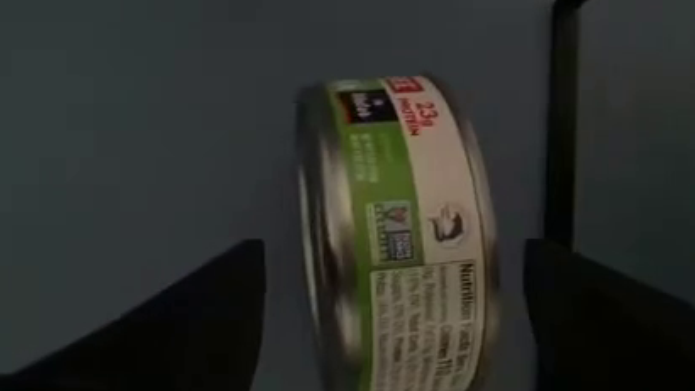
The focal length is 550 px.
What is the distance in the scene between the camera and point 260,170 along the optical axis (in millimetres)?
186

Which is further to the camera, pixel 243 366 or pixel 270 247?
pixel 270 247

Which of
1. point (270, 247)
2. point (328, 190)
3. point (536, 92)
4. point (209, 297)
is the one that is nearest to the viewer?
point (209, 297)

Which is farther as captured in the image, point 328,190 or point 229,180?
point 229,180

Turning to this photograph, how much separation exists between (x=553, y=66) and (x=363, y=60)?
0.07 meters

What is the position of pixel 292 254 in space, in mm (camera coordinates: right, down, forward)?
(-18, 19, 184)

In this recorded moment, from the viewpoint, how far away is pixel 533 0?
21.2 cm

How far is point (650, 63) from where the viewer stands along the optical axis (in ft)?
0.71

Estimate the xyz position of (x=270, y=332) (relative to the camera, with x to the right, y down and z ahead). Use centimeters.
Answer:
(-2.5, 4.4, 18.0)

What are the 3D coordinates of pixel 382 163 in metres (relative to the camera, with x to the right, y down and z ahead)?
(0.007, -0.006, 0.110)

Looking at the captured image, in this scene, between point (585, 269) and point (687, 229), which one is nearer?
point (585, 269)

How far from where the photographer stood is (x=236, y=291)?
84 mm

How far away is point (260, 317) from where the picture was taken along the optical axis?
9.9 centimetres

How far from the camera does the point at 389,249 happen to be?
0.343 feet

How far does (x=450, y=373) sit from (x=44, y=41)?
0.16 metres

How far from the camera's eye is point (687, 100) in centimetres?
21.8

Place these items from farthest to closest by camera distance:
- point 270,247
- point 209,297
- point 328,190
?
point 270,247 > point 328,190 > point 209,297

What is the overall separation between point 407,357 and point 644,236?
0.14 meters

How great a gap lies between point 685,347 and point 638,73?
0.18m

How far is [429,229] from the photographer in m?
0.11

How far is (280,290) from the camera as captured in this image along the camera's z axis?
0.596ft

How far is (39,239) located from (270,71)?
9.2cm

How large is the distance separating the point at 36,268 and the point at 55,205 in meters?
0.02
